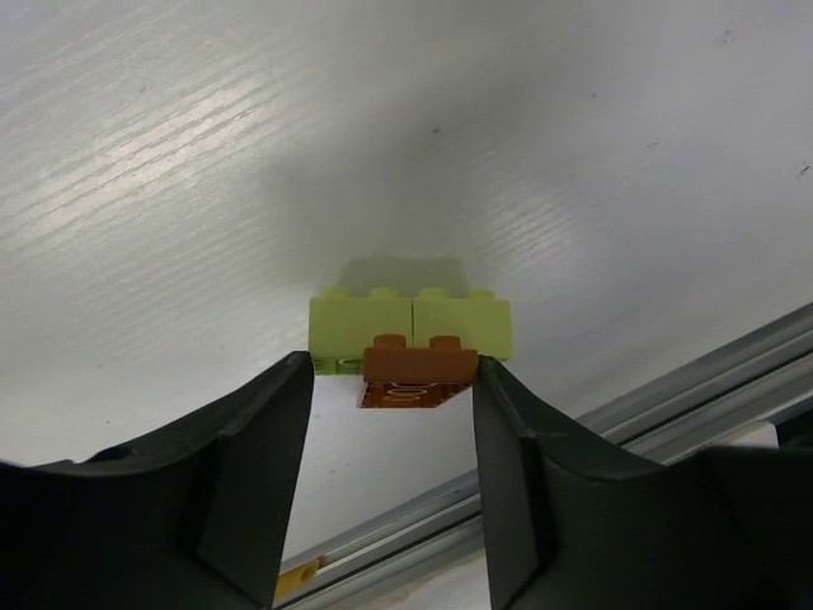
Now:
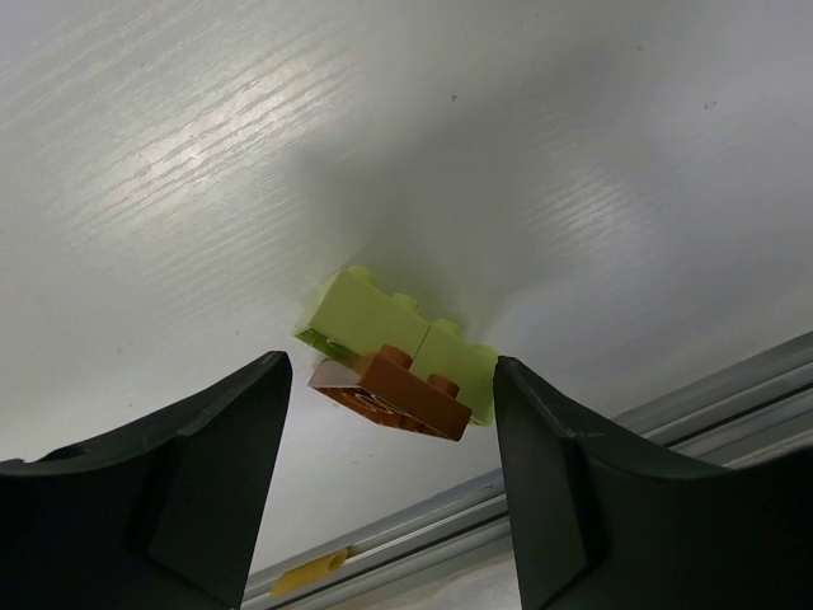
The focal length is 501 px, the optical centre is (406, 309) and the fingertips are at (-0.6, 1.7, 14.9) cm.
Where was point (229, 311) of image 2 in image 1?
[216, 326]
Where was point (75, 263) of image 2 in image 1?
[60, 279]
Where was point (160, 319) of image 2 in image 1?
[146, 334]
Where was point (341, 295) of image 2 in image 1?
[325, 319]
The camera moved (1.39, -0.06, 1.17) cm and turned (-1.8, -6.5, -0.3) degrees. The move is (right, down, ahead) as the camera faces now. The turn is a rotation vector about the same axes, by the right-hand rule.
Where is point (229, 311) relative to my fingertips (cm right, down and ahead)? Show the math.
Match in image 1: (216, 326)
Lens distortion: small
Without the rotation = (216, 326) rotated by (1.8, 6.5, 0.3) degrees = (279, 309)
Parallax in x = 279 − 229 = 50 px
Pixels from centre = 279 − 406 = -127 px
Depth = (focal length × move right − pixels from centre × move ahead) ÷ parallax = (501 × 1.39 − (-127) × 1.17) ÷ 50 = (696.39 − (-148.59)) ÷ 50 = 844.98 ÷ 50 = 16.9 cm
Right of the camera = (x − centre x) × depth ÷ focal length = (229 − 406) × 16.9 ÷ 501 = -6.0 cm
Down from the camera = (y − centre y) × depth ÷ focal length = (311 − 309) × 16.9 ÷ 501 = 0.1 cm
From the fingertips = (right, down, depth) − fingertips = (-6.0, 0.1, 16.9) − (-0.6, 1.7, 14.9) = (-5.4, -1.6, 2.0) cm
Would the fingertips close on that exact spot? no
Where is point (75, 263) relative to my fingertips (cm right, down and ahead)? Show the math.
Match in image 1: (60, 279)
Lens distortion: small
Without the rotation = (60, 279) rotated by (1.8, 6.5, 0.3) degrees = (138, 264)
Parallax in x = 138 − 75 = 63 px
Pixels from centre = 138 − 406 = -268 px
Depth = (focal length × move right − pixels from centre × move ahead) ÷ parallax = (501 × 1.39 − (-268) × 1.17) ÷ 63 = (696.39 − (-313.56)) ÷ 63 = 1009.95 ÷ 63 = 16.0 cm
Right of the camera = (x − centre x) × depth ÷ focal length = (75 − 406) × 16.0 ÷ 501 = -10.6 cm
Down from the camera = (y − centre y) × depth ÷ focal length = (263 − 309) × 16.0 ÷ 501 = -1.5 cm
From the fingertips = (right, down, depth) − fingertips = (-10.6, -1.5, 16.0) − (-0.6, 1.7, 14.9) = (-10.0, -3.2, 1.1) cm
Would the fingertips close on that exact spot? no
